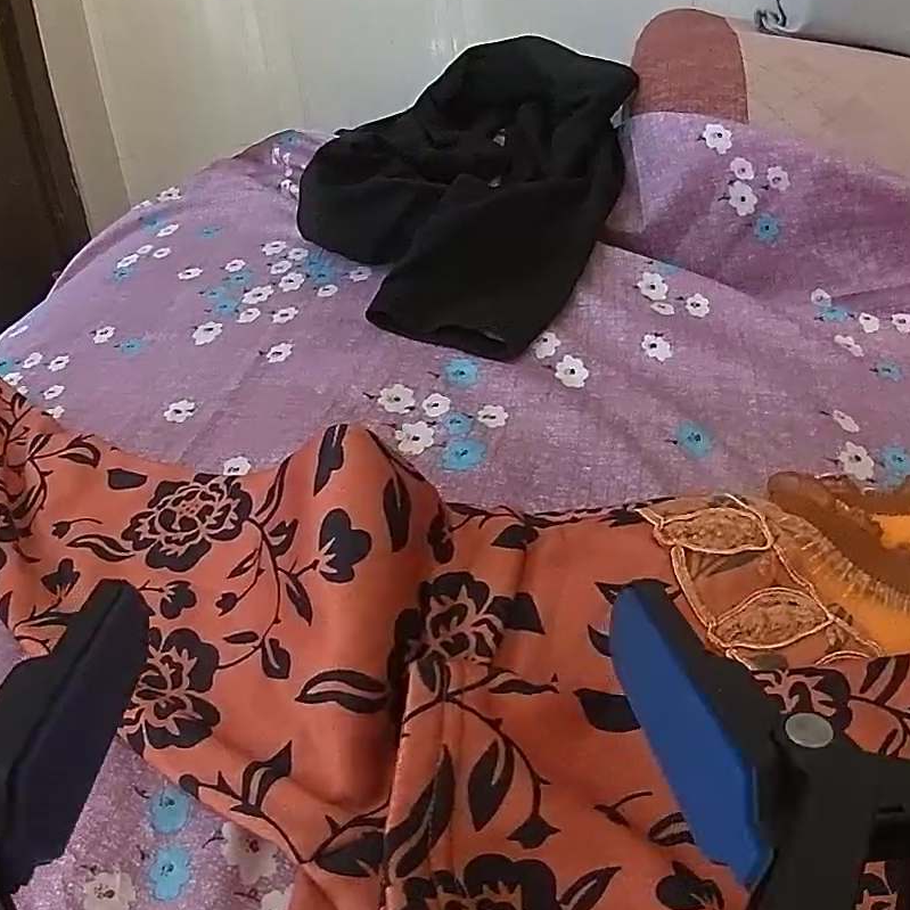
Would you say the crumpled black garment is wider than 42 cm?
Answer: no
